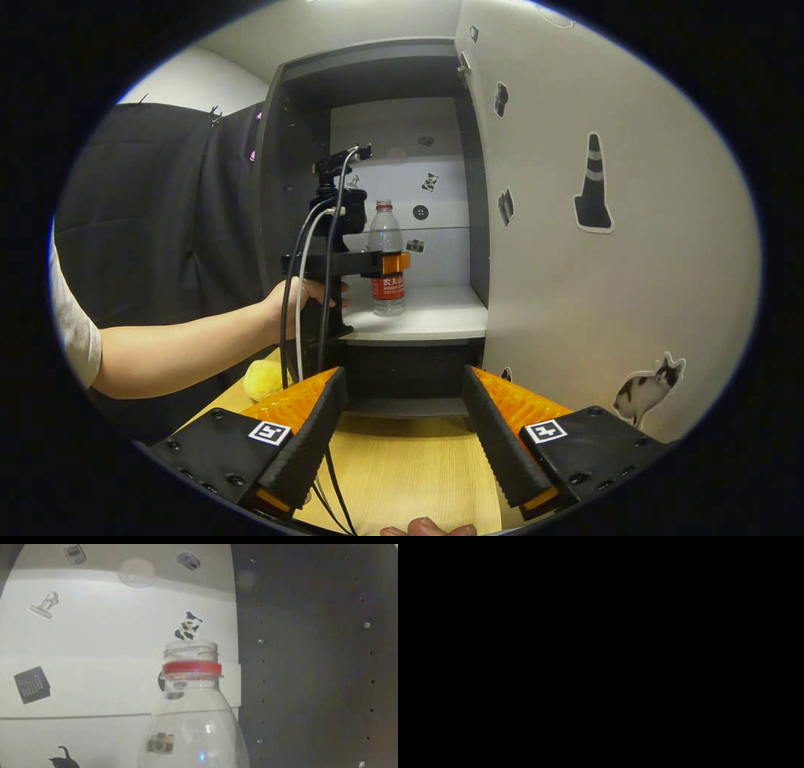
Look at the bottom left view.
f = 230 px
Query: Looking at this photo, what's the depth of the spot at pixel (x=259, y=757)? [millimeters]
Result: 298 millimeters.
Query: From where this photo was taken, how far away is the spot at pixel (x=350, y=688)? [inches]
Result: 7.7 inches.
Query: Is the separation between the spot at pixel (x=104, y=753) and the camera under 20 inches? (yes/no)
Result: Yes.
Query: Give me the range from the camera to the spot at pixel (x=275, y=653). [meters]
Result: 0.304 meters.
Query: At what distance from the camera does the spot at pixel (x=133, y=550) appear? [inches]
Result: 12.2 inches.
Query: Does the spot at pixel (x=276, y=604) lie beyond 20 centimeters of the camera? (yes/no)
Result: Yes.
